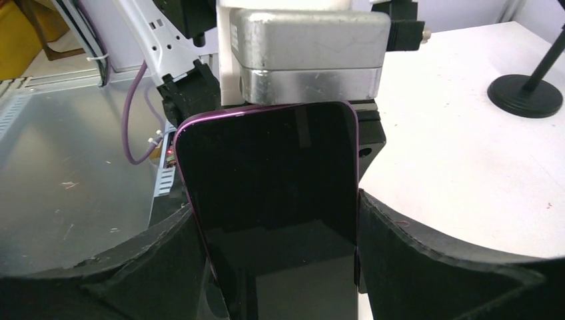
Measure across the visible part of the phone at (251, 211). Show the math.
Real size ≈ 6.8 cm
Opposite edges: (194, 211), (357, 211)
Size in pixels = 357 − 194 = 163 px
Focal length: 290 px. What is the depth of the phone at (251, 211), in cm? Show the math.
Depth = focal length × real size ÷ size in pixels = 290 × 6.8 ÷ 163 = 12.1 cm
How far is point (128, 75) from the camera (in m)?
0.69
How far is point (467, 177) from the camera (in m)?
0.43
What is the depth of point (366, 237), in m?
0.13
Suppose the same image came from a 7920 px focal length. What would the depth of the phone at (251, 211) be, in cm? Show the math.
Depth = focal length × real size ÷ size in pixels = 7920 × 6.8 ÷ 163 = 330.4 cm
